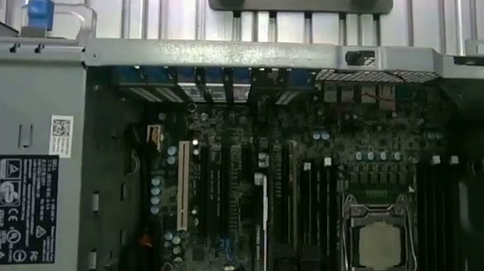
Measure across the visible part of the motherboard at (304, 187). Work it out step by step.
True size ≈ 27.2 cm
Endpoints: (150, 199), (415, 179)
Size in pixels = sqrt((415 - 150)^2 + (199 - 179)^2) = 266 px
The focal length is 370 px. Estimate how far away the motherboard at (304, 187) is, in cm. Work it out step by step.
Depth = focal length * true size / size in pixels = 370 * 27.2 / 266 = 37.8 cm
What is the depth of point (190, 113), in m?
0.378
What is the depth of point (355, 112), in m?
0.393
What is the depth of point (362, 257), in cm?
37.5
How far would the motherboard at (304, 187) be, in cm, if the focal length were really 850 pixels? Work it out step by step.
Depth = focal length * true size / size in pixels = 850 * 27.2 / 266 = 86.9 cm
